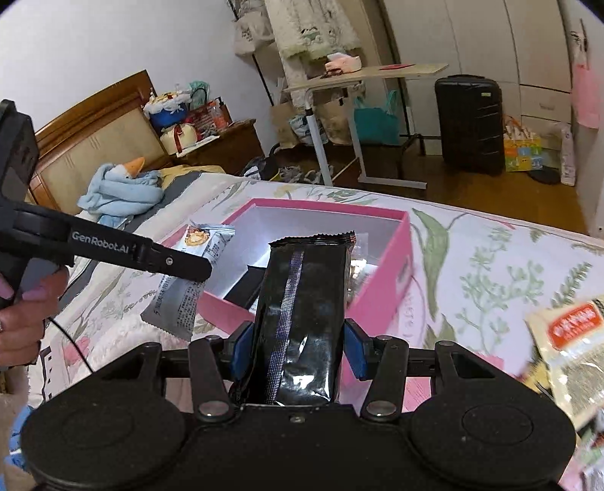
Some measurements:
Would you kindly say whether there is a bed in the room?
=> Yes, there is a bed on the left side of the room.
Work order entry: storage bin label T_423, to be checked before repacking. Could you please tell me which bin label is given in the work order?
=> T_423
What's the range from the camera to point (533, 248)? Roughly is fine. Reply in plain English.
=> It's roughly 33 centimetres from the lens.
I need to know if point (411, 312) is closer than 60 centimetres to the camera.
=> Yes.
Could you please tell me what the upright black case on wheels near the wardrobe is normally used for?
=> It is normally used for carrying clothes and belongings when travelling.
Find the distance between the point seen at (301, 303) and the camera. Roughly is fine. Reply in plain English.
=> Around 14 centimetres.
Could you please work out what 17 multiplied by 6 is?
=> It is 102.
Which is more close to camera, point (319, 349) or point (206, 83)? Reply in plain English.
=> It's point (319, 349).
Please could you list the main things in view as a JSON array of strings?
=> ["robot gripper", "black packet", "silver packet", "pink box", "hand", "bed", "small desk", "black suitcase", "wardrobe", "floral tablecloth"]
